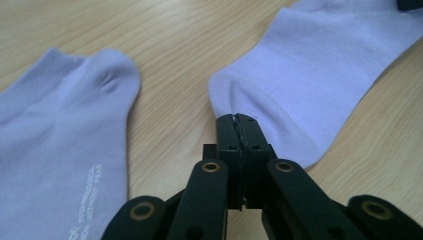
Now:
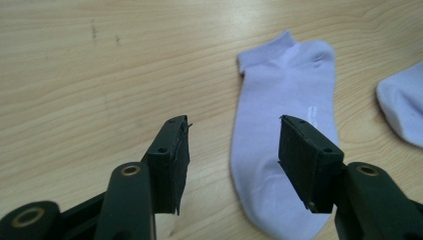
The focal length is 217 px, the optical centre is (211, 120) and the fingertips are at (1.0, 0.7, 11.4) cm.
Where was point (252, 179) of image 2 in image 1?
out of view
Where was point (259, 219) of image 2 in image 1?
out of view
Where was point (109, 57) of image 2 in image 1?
out of view
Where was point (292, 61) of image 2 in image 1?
[70, 95]
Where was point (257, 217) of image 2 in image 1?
out of view
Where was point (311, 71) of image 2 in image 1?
[102, 101]
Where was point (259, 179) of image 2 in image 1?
out of view
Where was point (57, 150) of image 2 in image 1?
out of view
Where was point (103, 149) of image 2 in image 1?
out of view
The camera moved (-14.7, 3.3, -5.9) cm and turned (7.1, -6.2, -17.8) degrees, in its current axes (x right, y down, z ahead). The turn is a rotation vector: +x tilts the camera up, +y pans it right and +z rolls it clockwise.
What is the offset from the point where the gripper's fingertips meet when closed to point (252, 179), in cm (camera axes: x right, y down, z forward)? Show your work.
Match in image 1: out of view, so can't triangulate
Estimated depth ~ 14.5 cm
Right of the camera = (x - centre x) * depth / focal length = (252 - 211) * 14.5 / 217 = 2.7 cm
Down from the camera = (y - centre y) * depth / focal length = (179 - 120) * 14.5 / 217 = 3.9 cm
Offset = (right, down, depth) - fingertips = (2.7, 3.9, 14.5) - (1.0, 0.7, 11.4) = (1.7, 3.2, 3.1) cm
Between the fingers? no
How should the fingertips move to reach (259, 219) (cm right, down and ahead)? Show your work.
Match in image 1: out of view, so can't triangulate
Estimated depth ~ 13.4 cm
Right of the camera = (x - centre x) * depth / focal length = (259 - 211) * 13.4 / 217 = 3.0 cm
Down from the camera = (y - centre y) * depth / focal length = (219 - 120) * 13.4 / 217 = 6.1 cm
Offset = (right, down, depth) - fingertips = (3.0, 6.1, 13.4) - (1.0, 0.7, 11.4) = (2.0, 5.4, 2.0) cm
Between the fingers? no
